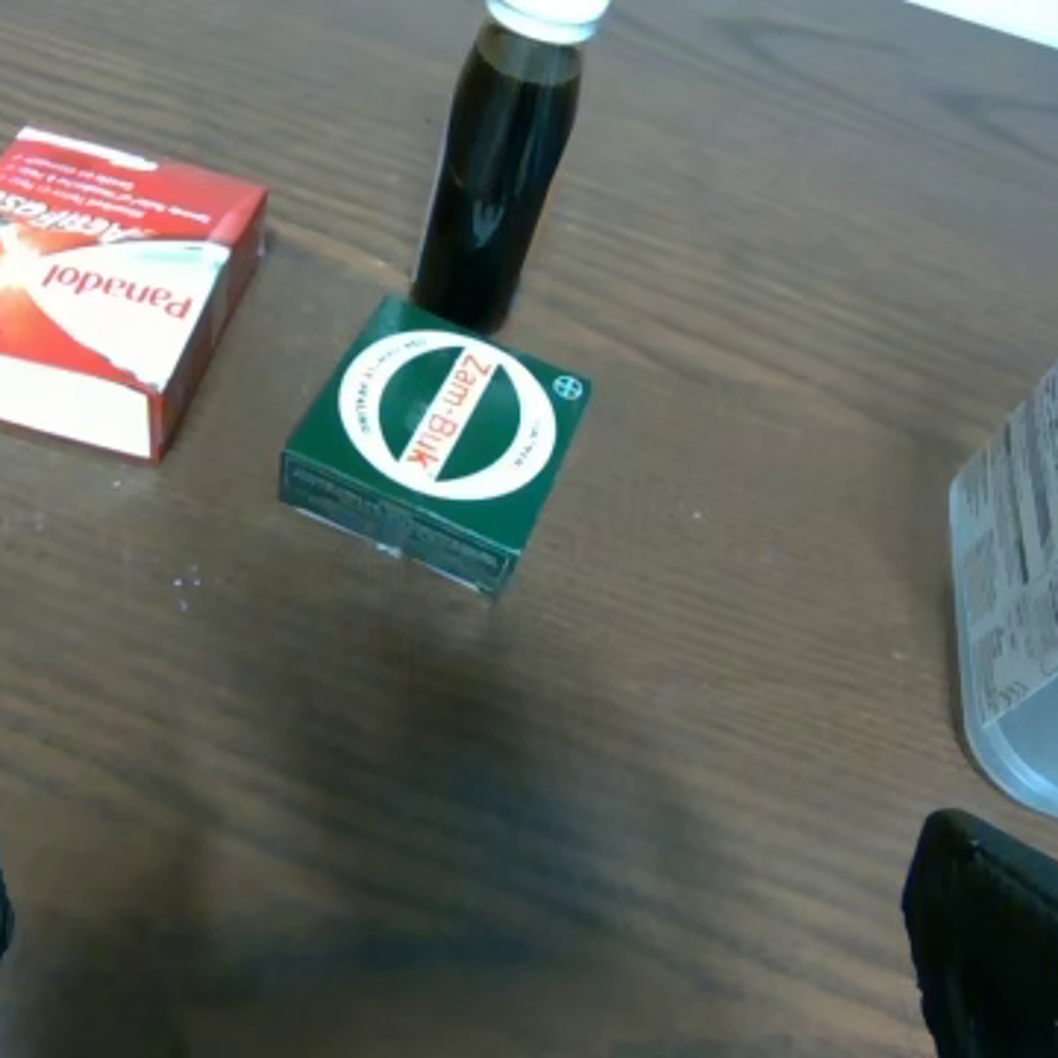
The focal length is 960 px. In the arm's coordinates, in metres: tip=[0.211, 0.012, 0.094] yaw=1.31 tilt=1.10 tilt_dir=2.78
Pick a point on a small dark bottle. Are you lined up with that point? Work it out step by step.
Small dark bottle: pixel (521, 83)
Spot straight below the gripper: (313, 1035)
Error right in the image ≈ 0.026 m
Error up in the image ≈ 0.197 m
Image right, in the arm's axes = (cos(yaw), sin(yaw)) = (cos(1.31), sin(1.31)) = (0.258, 0.966)
Image up, in the arm's axes = (-sin(yaw), cos(yaw)) = (-0.966, 0.258)
Move = error right × image right + error up × image up = 0.026 × (0.258, 0.966) + 0.197 × (-0.966, 0.258) = (-0.184, 0.076) m
New position = tip + move = (0.211, 0.012) + (-0.184, 0.076) = (0.027, 0.088) m
Length of the move = √((-0.184)² + 0.076²) = 0.199 m
Lined up (within 0.02 m)? 0.199 ≥ 0.02, so no
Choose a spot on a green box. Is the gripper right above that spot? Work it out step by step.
Green box: pixel (430, 442)
Spot straight below the gripper: (313, 1035)
Error right in the image ≈ 0.015 m
Error up in the image ≈ 0.128 m
Image right, in the arm's axes = (cos(yaw), sin(yaw)) = (cos(1.31), sin(1.31)) = (0.258, 0.966)
Image up, in the arm's axes = (-sin(yaw), cos(yaw)) = (-0.966, 0.258)
Move = error right × image right + error up × image up = 0.015 × (0.258, 0.966) + 0.128 × (-0.966, 0.258) = (-0.120, 0.048) m
New position = tip + move = (0.211, 0.012) + (-0.120, 0.048) = (0.091, 0.060) m
Length of the move = √((-0.120)² + 0.048²) = 0.129 m
Lined up (within 0.02 m)? 0.129 ≥ 0.02, so no
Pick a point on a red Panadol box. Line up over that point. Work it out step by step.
Red Panadol box: pixel (57, 307)
Spot straight below the gripper: (313, 1035)
Error right in the image ≈ -0.079 m
Error up in the image ≈ 0.153 m
Image right, in the arm's axes = (cos(yaw), sin(yaw)) = (cos(1.31), sin(1.31)) = (0.258, 0.966)
Image up, in the arm's axes = (-sin(yaw), cos(yaw)) = (-0.966, 0.258)
Move = error right × image right + error up × image up = -0.079 × (0.258, 0.966) + 0.153 × (-0.966, 0.258) = (-0.168, -0.037) m
New position = tip + move = (0.211, 0.012) + (-0.168, -0.037) = (0.043, -0.025) m
Length of the move = √((-0.168)² + (-0.037)²) = 0.172 m
Lined up to begin with (within 0.02 m)? 0.172 ≥ 0.02, so no
